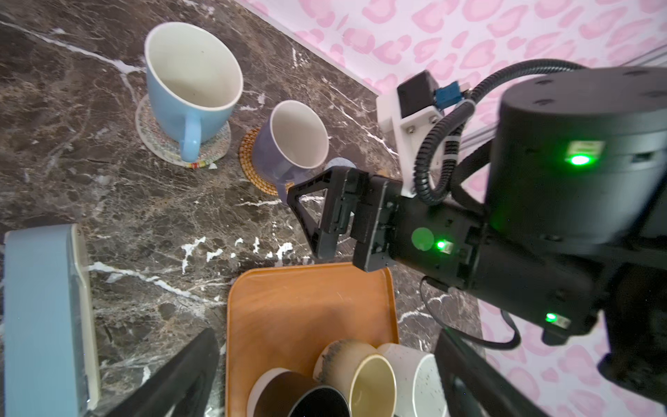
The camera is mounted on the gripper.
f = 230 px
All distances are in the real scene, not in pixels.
- Distance of point column 197, row 47 relative to point column 487, row 232? Roughly is fine. Tell me briefly.
- 30 centimetres
- Camera distance of point column 197, row 47? Roughly is fine. Tell me briefly.
- Roughly 24 centimetres.
- Where along the depth axis is point column 208, row 48, counting from the camera? Roughly is fine. Tell me briefly.
- 24 centimetres or so.
